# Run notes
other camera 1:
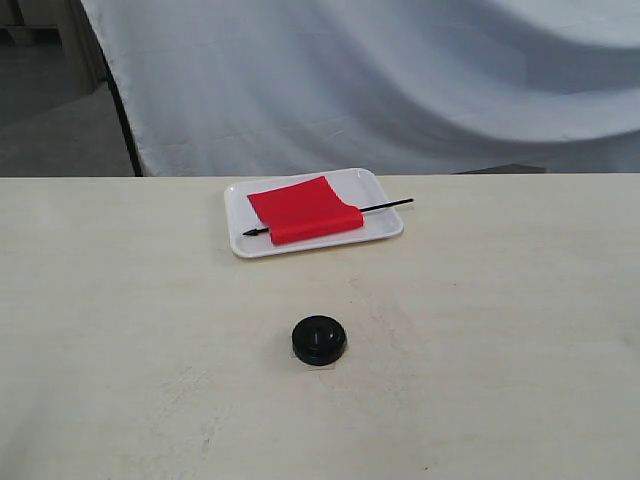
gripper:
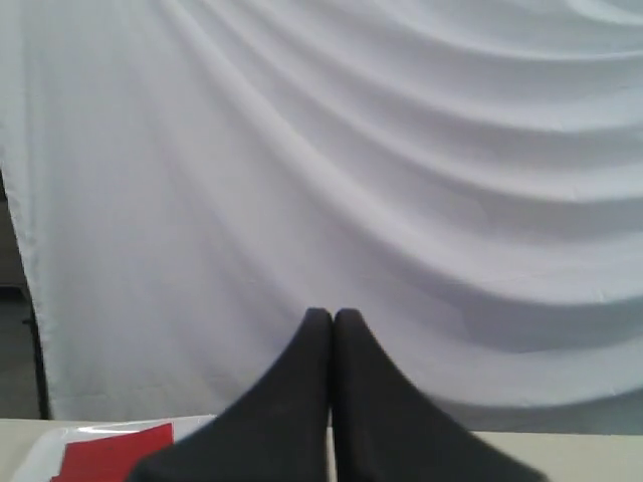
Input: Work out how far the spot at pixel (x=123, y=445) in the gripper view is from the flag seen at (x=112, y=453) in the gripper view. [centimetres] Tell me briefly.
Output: About 2.1 cm apart.
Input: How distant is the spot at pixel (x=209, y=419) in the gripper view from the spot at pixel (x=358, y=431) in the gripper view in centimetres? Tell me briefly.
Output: Somewhere around 77.8 cm.
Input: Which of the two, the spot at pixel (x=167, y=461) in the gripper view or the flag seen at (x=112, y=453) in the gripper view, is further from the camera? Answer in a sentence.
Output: That's the flag seen at (x=112, y=453) in the gripper view.
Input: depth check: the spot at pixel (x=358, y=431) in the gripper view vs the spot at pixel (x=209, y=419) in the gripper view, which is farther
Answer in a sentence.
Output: That's the spot at pixel (x=209, y=419) in the gripper view.
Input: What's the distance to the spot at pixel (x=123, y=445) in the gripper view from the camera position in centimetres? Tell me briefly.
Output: Roughly 68.4 cm from the viewpoint.
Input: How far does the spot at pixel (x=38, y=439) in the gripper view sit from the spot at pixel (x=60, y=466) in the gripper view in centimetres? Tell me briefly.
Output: ~9.7 cm
